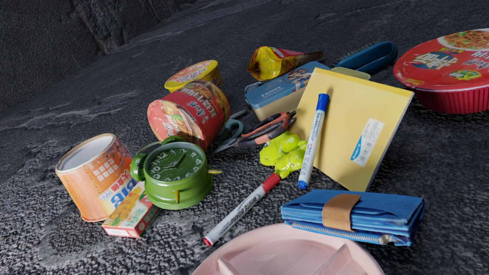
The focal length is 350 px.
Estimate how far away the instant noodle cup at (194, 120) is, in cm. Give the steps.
Opposite edges: (146, 113), (230, 113)
Actual size across the view ≈ 16.2 cm
Apparent size = 230 - 146 = 84 px
Depth = focal length · actual size / apparent size = 350 · 16.2 / 84 = 67.5 cm
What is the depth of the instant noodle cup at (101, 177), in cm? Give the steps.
Opposite edges: (72, 148), (110, 213)
Actual size across the view ≈ 14.5 cm
Apparent size = √((110 - 72)² + (213 - 148)²) = 75 px
Depth = focal length · actual size / apparent size = 350 · 14.5 / 75 = 67.7 cm
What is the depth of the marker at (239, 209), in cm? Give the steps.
Opposite edges: (205, 243), (277, 174)
Actual size across the view ≈ 14.3 cm
Apparent size = √((277 - 205)² + (243 - 174)²) = 100 px
Depth = focal length · actual size / apparent size = 350 · 14.3 / 100 = 50.0 cm
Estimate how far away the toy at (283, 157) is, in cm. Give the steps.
Opposite edges: (306, 141), (279, 176)
Actual size across the view ≈ 7.1 cm
Apparent size = √((306 - 279)² + (176 - 141)²) = 44 px
Depth = focal length · actual size / apparent size = 350 · 7.1 / 44 = 56.5 cm
